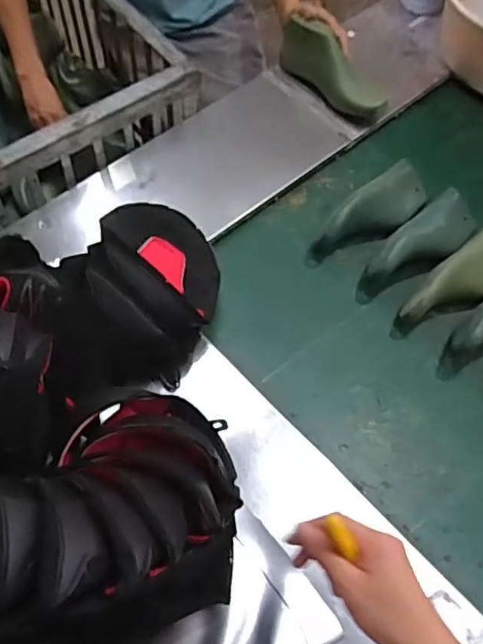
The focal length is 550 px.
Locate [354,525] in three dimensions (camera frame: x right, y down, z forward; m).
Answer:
(0.089, 0.161, 0.421)

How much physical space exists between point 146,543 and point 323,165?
2.672 feet

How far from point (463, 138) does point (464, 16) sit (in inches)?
8.24

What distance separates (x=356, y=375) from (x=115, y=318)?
392 millimetres

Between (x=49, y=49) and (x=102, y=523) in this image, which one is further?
(x=49, y=49)

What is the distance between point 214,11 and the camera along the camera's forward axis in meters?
1.31

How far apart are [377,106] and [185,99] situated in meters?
0.35

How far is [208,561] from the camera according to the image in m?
0.62

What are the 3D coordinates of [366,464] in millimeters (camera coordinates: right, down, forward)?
(184, 215, 810)

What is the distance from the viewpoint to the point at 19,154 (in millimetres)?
932

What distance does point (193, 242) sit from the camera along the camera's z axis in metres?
0.90

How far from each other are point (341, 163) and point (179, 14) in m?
0.50

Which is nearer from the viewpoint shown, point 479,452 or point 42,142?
point 479,452

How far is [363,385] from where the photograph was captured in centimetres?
88.0

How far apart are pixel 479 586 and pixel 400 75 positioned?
0.93 m

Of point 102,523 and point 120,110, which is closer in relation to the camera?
point 102,523

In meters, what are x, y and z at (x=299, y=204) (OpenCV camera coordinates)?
(0.101, -0.204, 1.048)

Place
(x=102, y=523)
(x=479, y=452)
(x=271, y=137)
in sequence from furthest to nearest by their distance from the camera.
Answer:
(x=271, y=137) → (x=479, y=452) → (x=102, y=523)

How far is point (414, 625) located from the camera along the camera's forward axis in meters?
0.36

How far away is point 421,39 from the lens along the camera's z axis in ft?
4.02

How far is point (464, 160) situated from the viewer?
113.8 cm

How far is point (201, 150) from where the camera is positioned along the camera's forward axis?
1.10 m

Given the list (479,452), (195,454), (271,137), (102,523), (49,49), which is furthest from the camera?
(49,49)
